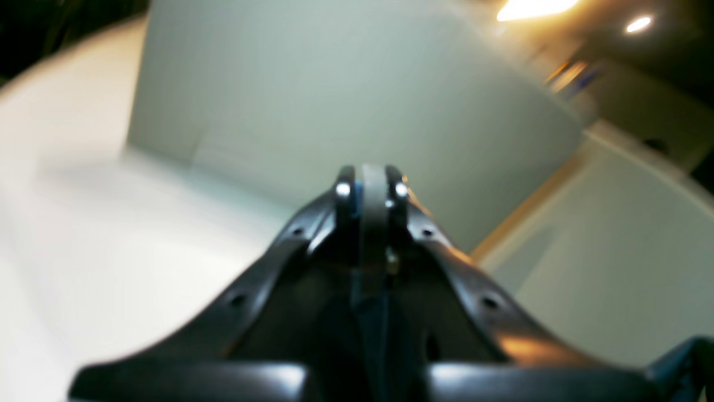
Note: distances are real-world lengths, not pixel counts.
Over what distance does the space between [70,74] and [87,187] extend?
0.343m

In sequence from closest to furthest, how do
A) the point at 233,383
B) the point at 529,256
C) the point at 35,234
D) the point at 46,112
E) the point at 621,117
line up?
1. the point at 233,383
2. the point at 35,234
3. the point at 46,112
4. the point at 529,256
5. the point at 621,117

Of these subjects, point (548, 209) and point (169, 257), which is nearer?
point (169, 257)

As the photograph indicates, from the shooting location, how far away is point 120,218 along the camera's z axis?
425 millimetres

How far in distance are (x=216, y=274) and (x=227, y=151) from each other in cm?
20.8

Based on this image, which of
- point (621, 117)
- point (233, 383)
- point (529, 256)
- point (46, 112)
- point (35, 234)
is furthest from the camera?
point (621, 117)

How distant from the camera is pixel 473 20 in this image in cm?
45.5

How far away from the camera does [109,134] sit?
0.527 meters

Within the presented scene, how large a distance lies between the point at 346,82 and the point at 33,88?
0.555m

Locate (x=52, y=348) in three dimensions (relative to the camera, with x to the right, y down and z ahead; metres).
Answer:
(-0.306, 0.142, 0.292)

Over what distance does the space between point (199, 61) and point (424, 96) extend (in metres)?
0.348

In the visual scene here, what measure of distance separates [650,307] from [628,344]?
0.238 ft

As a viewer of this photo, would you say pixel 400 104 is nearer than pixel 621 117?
Yes

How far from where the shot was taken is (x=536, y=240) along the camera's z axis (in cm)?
68.4

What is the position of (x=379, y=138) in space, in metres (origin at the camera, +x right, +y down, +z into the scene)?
(0.029, -0.117, 0.539)

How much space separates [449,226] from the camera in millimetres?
679

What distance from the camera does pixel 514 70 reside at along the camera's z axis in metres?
0.507

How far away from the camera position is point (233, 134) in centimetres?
50.1

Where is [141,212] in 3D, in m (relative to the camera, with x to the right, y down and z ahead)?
(-0.331, 0.012, 0.450)

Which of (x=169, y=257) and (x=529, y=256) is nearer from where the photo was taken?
(x=169, y=257)

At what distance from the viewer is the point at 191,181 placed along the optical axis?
53.5 centimetres

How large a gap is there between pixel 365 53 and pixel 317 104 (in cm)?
10.7

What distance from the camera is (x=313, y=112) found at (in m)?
0.499
